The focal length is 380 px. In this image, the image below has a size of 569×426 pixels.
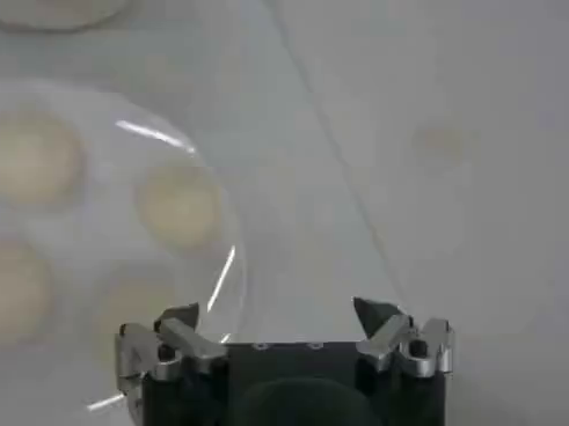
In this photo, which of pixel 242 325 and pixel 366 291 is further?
pixel 366 291

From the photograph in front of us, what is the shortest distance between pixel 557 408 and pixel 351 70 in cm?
48.8

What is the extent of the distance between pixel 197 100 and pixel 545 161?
40.0 cm

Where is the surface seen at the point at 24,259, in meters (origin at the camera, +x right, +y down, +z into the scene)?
(-0.216, 0.039, 0.298)

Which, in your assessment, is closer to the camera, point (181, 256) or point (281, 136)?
point (181, 256)

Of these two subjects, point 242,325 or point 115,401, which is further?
point 242,325

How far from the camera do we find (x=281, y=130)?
1.813 ft

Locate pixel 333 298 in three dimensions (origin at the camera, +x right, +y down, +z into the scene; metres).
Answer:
(0.062, 0.109, 0.489)

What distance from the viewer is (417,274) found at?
0.535 m

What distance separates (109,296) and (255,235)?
0.182 meters

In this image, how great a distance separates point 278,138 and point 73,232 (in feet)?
1.005

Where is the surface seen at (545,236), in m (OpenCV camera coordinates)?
(0.282, 0.026, 0.423)

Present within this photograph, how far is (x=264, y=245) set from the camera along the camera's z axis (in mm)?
455

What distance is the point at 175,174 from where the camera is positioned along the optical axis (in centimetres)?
40.3

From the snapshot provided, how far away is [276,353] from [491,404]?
51.9cm

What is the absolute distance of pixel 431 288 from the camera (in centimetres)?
52.6

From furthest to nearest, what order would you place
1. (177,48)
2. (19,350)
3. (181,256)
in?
(177,48), (181,256), (19,350)

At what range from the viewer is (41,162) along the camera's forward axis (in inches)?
12.88

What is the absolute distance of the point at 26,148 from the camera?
1.050 feet

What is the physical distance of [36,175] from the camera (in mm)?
323

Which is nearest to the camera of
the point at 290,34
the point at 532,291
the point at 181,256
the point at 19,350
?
the point at 19,350

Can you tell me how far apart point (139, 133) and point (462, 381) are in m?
0.530

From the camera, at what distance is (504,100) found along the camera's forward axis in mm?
413
